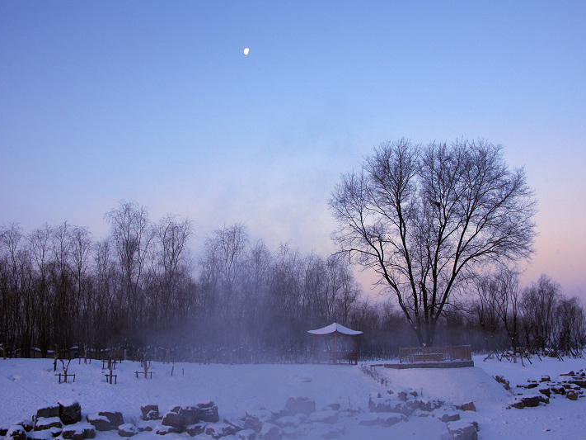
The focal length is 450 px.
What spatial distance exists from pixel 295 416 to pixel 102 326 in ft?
63.7

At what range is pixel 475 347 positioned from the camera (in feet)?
171

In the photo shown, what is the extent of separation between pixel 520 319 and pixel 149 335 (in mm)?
47966

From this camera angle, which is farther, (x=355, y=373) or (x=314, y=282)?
(x=314, y=282)

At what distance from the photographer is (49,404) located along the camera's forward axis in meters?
14.9

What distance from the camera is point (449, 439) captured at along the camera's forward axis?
13248 mm

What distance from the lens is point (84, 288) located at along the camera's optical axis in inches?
1241

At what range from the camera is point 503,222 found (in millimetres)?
24274

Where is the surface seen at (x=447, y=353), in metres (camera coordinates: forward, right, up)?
(22.20, 7.68, -6.62)

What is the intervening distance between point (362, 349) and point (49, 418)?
29476mm

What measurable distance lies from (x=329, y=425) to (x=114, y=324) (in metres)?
20.5

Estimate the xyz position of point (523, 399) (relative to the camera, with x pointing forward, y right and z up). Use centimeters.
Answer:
(1748, 902, -699)

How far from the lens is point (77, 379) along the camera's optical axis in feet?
60.6

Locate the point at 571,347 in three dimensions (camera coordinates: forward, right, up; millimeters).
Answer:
(45426, 28319, -12908)

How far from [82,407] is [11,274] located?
639 inches

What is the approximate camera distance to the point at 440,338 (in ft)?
171

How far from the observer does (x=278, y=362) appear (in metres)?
31.4

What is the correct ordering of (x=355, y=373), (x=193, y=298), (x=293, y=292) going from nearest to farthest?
(x=355, y=373), (x=193, y=298), (x=293, y=292)

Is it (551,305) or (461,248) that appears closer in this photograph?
(461,248)

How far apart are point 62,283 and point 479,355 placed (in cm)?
3769

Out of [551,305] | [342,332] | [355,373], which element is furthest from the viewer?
[551,305]

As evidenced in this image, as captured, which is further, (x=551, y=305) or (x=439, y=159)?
(x=551, y=305)

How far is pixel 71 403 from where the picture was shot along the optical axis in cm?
1426
